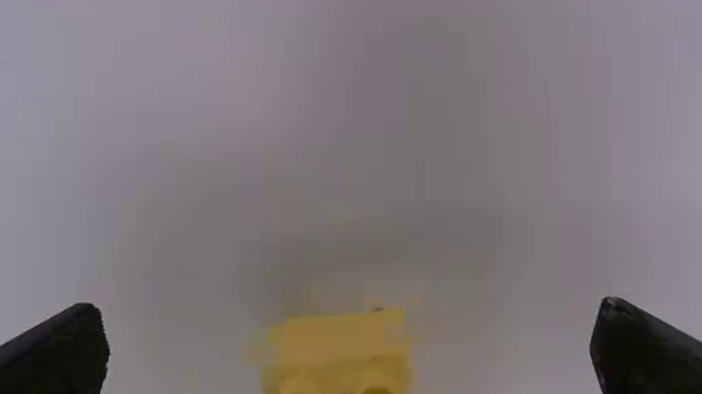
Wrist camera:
State the lateral offset of the square pale-yellow plastic block near (338, 370) with respect to the gripper tips. No need to be exact. left 2mm
If I want the jaws centered on the square pale-yellow plastic block near (338, 370) vertically in the wrist view, how far up or down do I go? No need to be exact. down 11mm
what is distance of the square pale-yellow plastic block near (338, 370) to the camera
No need to be exact. 100mm
